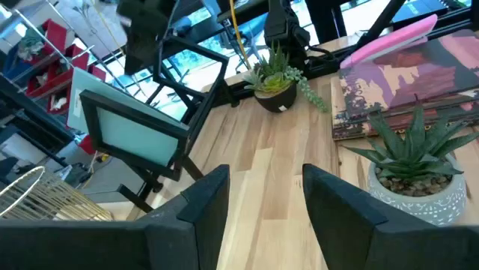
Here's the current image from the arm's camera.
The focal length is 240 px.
Prompt: After a forward step of 0.26m, would the gripper's fingertips sit beyond the white ribbed pot @ column 438, row 208? Reply YES or NO.
Response: YES

Prompt: Which lateral direction in the image, right or left, should the potted spiky plant @ column 416, row 182 be shifted to align with the gripper?
Response: left

Prompt: Must the white ribbed pot @ column 438, row 208 go left or right to be in the horizontal centre of the picture?
Response: left

